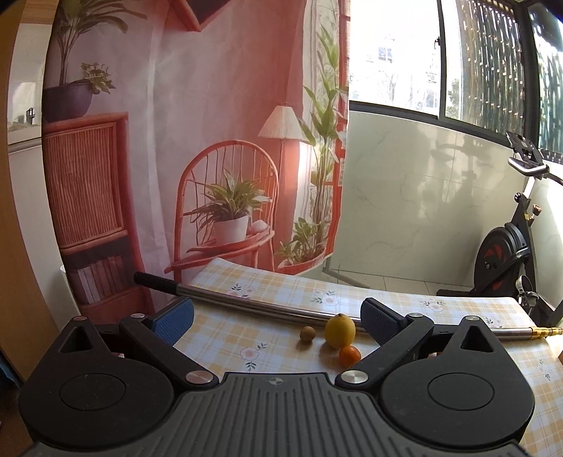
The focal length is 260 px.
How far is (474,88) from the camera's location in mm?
1134

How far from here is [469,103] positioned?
3.883 ft

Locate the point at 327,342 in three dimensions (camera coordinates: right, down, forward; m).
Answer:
(0.086, 0.178, 0.420)

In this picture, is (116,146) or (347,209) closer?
(116,146)

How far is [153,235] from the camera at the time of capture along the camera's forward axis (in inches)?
25.31

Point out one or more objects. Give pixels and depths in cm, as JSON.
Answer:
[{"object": "yellow lemon", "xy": [340, 330], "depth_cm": 40.7}, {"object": "printed backdrop", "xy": [176, 141], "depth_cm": 60.5}, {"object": "checked tablecloth", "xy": [225, 338], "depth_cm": 44.0}, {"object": "long metal pole", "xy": [246, 304], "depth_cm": 50.2}, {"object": "brown kiwi", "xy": [307, 333], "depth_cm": 43.8}]

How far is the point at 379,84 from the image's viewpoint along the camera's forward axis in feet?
4.140

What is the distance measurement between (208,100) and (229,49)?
0.584ft

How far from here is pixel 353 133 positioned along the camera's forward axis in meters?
1.303

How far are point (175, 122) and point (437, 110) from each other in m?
1.459

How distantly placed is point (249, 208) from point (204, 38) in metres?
0.559

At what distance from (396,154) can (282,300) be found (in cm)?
114.2

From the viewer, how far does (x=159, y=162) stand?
590 millimetres

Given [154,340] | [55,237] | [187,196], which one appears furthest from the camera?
[187,196]

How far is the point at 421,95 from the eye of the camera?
1218 millimetres

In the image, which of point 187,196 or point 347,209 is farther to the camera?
point 347,209

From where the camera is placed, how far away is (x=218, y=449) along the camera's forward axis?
0.038 meters

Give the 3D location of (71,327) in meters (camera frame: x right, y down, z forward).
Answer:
(-0.078, 0.034, 0.074)
